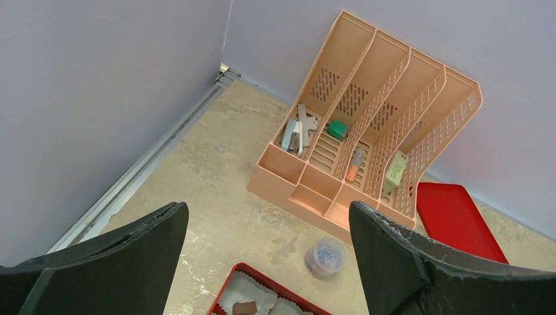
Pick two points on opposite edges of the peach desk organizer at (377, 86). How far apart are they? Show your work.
Physical size: about 41.4 cm
Edge pixels: (318, 226), (415, 49)
Apparent size = sqrt((415 - 318)^2 + (226 - 49)^2) = 202 px
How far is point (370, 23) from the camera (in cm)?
57.6
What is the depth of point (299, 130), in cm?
67.8
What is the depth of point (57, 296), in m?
0.062
